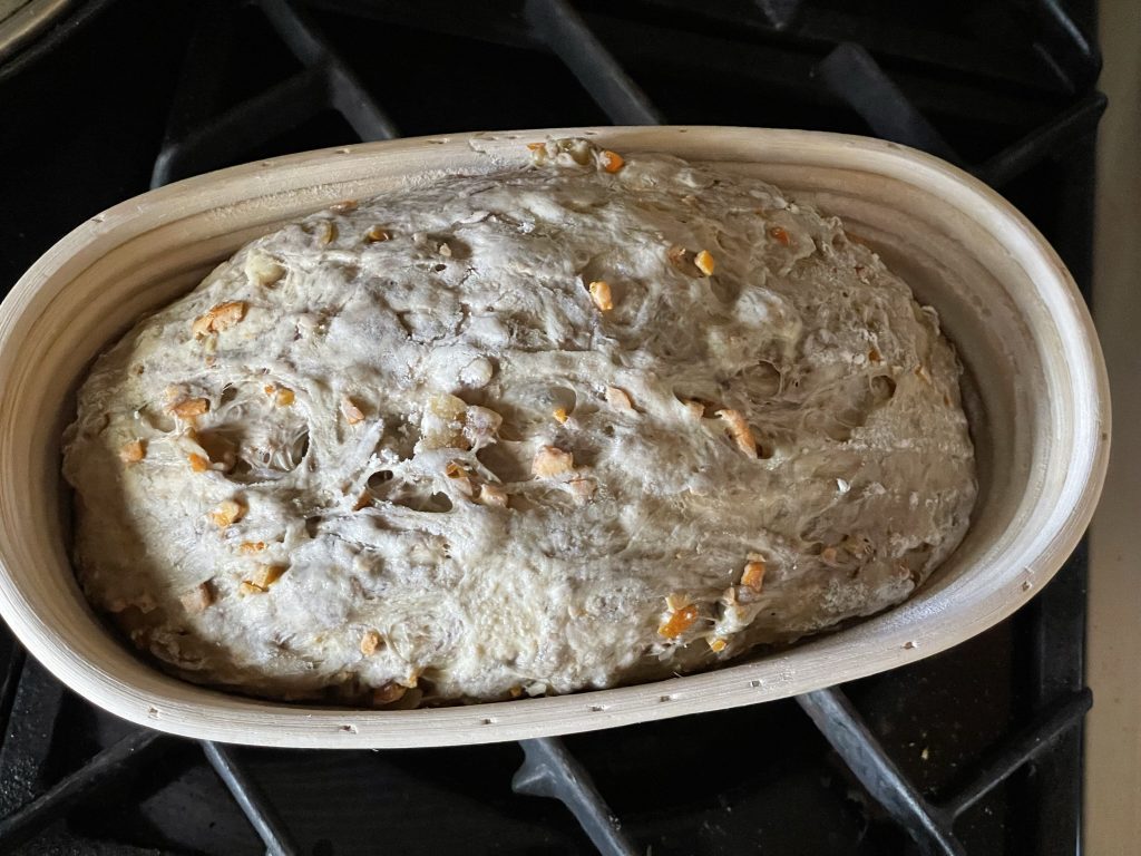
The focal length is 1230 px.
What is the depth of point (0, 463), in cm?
30.2
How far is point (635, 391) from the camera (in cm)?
31.0
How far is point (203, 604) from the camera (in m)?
0.31
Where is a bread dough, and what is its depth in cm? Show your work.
Location: (516, 441)
Endpoints: (78, 496), (954, 387)
Size in pixels = √((954 − 78)² + (496 − 387)²) = 883 px
Physical size ≈ 22.5 cm
Depth = focal length × physical size ÷ size in pixels = 1230 × 22.5 ÷ 883 = 31.3 cm
